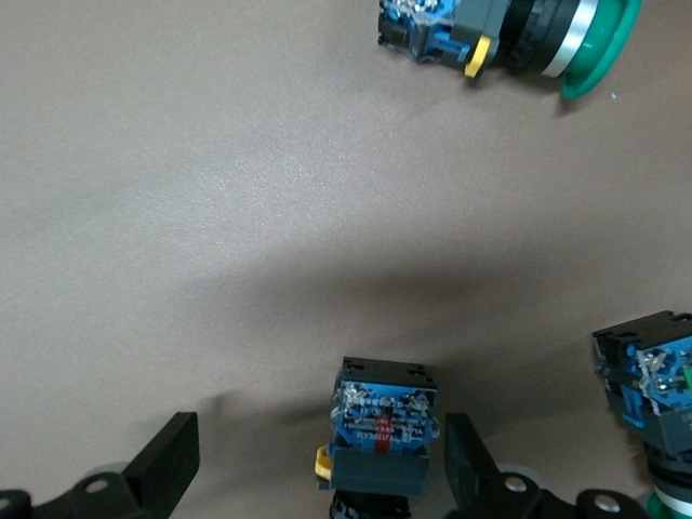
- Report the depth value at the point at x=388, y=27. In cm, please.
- Approximately 14cm.
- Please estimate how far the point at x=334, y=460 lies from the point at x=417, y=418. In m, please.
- Around 0.03m.
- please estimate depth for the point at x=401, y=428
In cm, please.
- That's 14cm.
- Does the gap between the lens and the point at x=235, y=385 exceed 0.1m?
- Yep
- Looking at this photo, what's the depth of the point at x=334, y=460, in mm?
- Estimated at 143mm.
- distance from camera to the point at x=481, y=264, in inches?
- The depth is 7in.
